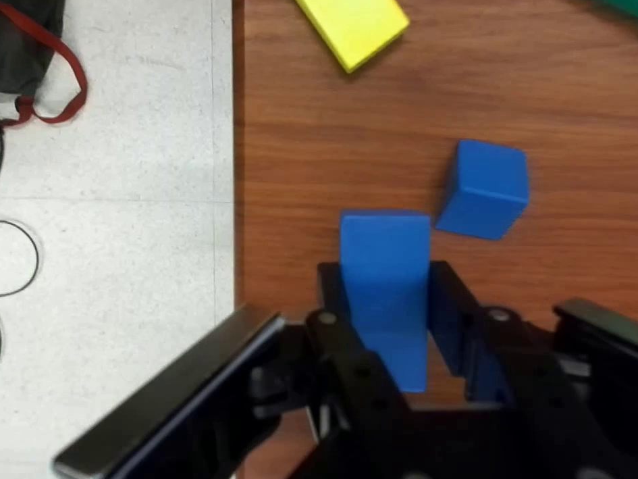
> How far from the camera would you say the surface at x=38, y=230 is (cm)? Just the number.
98.9
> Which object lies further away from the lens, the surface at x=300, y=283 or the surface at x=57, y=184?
surface at x=57, y=184
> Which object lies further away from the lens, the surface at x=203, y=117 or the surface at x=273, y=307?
surface at x=203, y=117
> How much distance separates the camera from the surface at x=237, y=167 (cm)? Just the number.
21.9
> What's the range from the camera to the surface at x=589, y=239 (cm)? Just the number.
21.7
